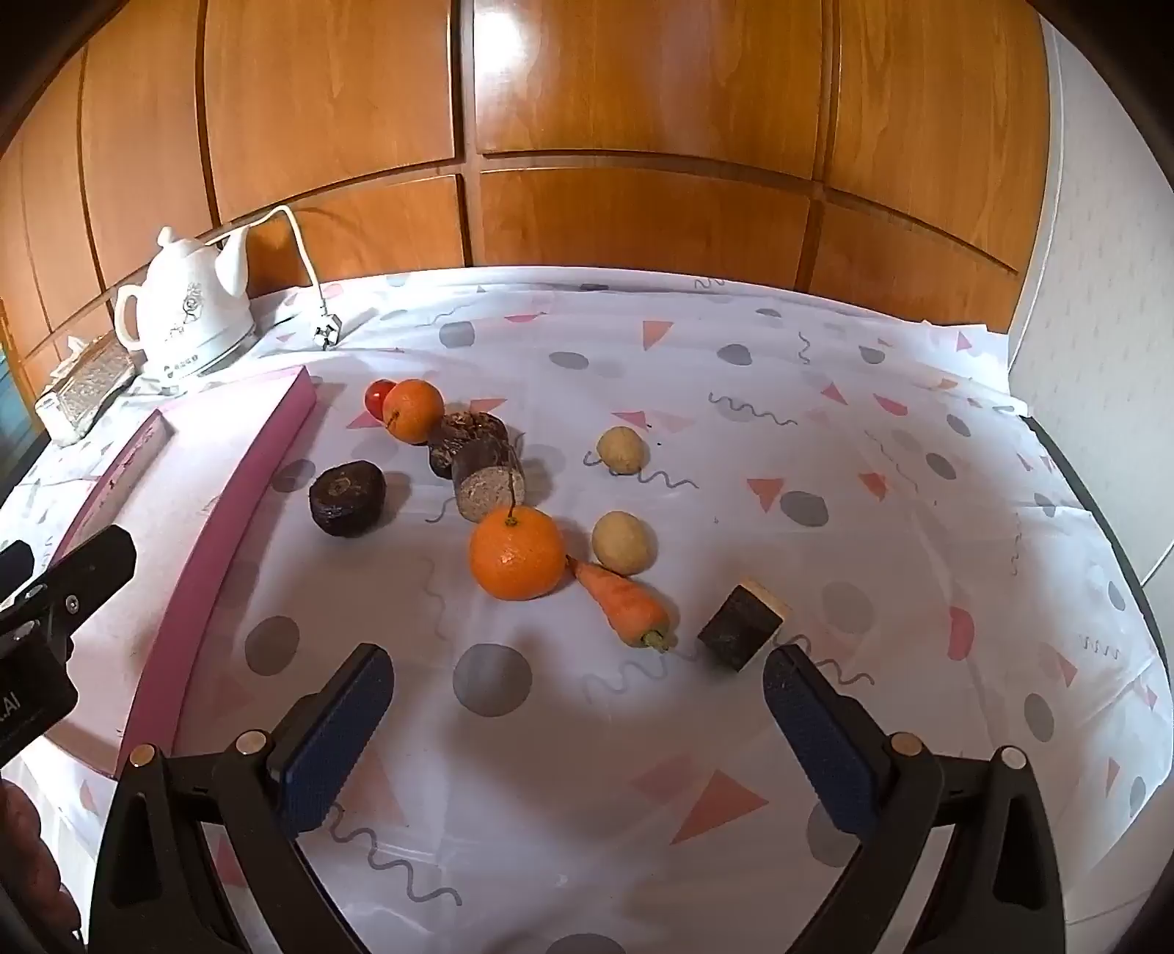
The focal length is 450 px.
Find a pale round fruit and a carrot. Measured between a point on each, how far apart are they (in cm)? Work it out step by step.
Pale round fruit: at (621, 541), depth ≈ 19.6 cm
Carrot: at (629, 607), depth ≈ 17.2 cm
Difference in the image plane ≈ 2.4 cm
Depth difference = 19.6 - 17.2 = 2.4 cm
Distance = √(difference in the image plane² + depth difference²) = √(2.4² + 2.4²) = 3.4 cm
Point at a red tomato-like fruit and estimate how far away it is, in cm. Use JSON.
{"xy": [373, 398], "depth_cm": 27.2}
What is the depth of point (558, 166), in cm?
37.9
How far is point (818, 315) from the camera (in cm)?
43.1
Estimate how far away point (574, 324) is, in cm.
34.9
